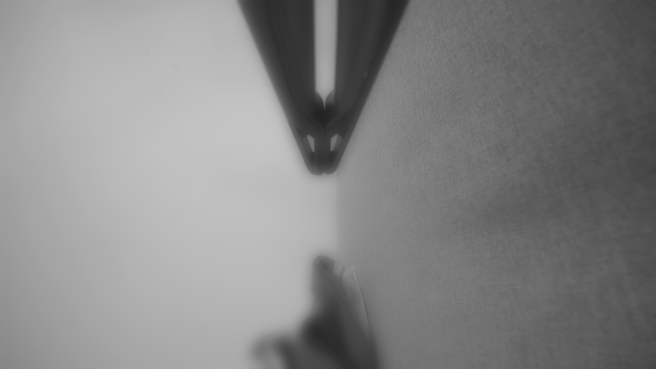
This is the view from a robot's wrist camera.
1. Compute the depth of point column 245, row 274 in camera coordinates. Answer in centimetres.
45.9 centimeters
